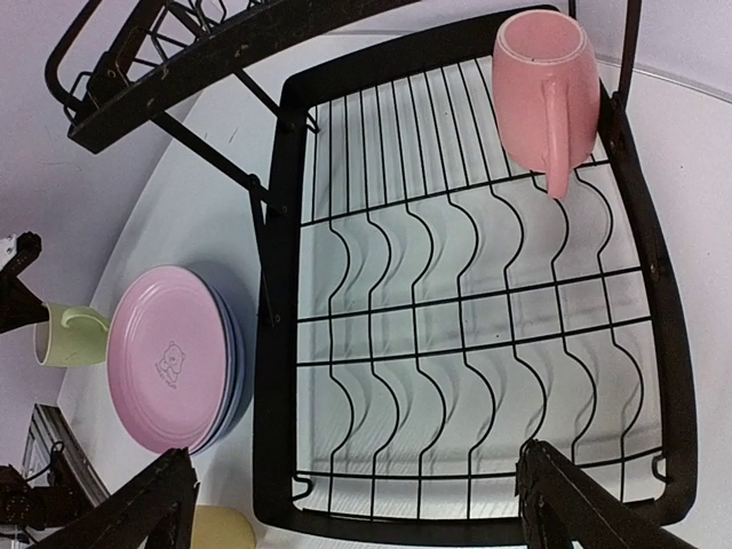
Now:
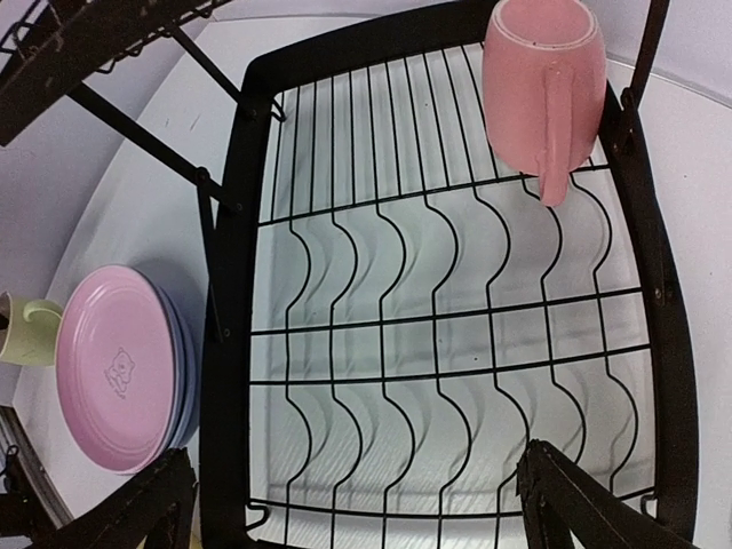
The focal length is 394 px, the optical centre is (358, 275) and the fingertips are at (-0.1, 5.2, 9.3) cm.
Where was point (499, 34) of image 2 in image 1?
[503, 53]
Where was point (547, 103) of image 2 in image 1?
[547, 110]
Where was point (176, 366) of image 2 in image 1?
[228, 355]
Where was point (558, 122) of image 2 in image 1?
[557, 126]
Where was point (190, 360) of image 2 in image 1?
[240, 350]
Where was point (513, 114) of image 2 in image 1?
[520, 121]
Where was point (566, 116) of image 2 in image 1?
[564, 120]
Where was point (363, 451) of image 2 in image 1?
[399, 422]
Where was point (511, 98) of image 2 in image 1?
[517, 107]
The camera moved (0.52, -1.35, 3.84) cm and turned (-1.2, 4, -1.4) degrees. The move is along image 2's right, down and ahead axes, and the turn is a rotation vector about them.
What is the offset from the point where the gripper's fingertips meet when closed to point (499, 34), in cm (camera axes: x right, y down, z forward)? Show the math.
In image 1: (503, 53)
Lens distortion: too large to triangulate
Estimated depth ≈ 16.9 cm
Right of the camera ≈ 7.3 cm
Down from the camera ≈ -12.5 cm
From the fingertips = (right, down, depth) - fingertips = (7.3, -12.5, 16.9) - (-0.1, 5.2, 9.3) = (7.4, -17.7, 7.6) cm
Would the fingertips close on that exact spot? no
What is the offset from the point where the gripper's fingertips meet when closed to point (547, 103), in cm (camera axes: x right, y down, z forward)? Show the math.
In image 1: (547, 110)
Lens distortion: too large to triangulate
Estimated depth ≈ 17.2 cm
Right of the camera ≈ 9.7 cm
Down from the camera ≈ -8.8 cm
From the fingertips = (right, down, depth) - fingertips = (9.7, -8.8, 17.2) - (-0.1, 5.2, 9.3) = (9.8, -14.0, 7.9) cm
Would the fingertips close on that exact spot? no
